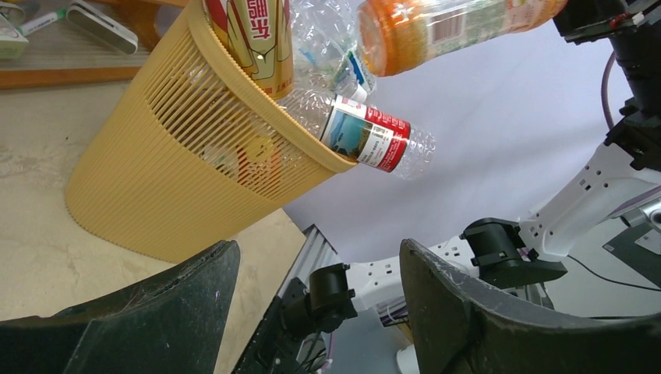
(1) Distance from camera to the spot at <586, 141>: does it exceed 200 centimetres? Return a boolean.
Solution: false
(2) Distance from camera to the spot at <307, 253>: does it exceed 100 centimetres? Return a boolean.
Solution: false
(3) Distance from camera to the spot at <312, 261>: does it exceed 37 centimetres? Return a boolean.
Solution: true
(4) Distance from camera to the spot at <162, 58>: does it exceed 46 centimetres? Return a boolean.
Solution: false
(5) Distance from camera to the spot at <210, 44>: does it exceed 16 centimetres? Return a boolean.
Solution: true
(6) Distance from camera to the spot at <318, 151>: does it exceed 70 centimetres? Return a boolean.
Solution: false
